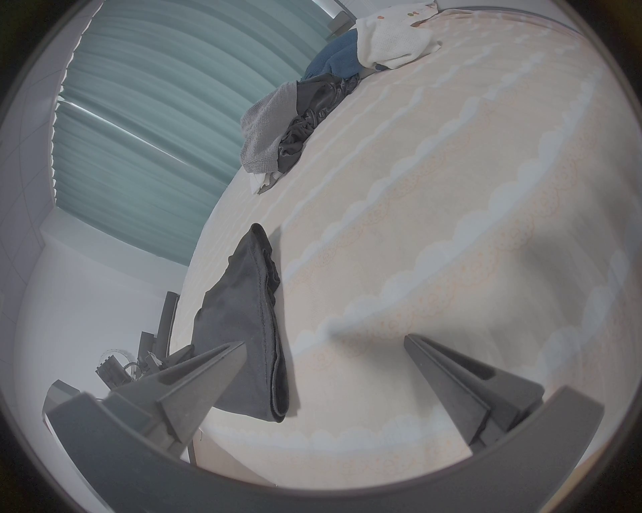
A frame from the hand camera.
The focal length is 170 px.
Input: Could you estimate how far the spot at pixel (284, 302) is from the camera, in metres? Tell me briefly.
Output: The spot at pixel (284, 302) has a depth from the camera of 0.168 metres.
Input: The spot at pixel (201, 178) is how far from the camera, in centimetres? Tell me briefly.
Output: The range from the camera to the spot at pixel (201, 178) is 140.6 centimetres.
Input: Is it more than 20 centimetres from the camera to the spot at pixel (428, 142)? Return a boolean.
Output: false
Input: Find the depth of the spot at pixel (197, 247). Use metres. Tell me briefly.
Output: Seen from the camera, the spot at pixel (197, 247) lies at a depth of 1.213 metres.
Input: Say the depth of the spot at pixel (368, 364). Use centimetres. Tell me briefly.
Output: The depth of the spot at pixel (368, 364) is 9.1 centimetres.
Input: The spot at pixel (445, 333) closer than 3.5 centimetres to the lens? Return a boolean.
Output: false
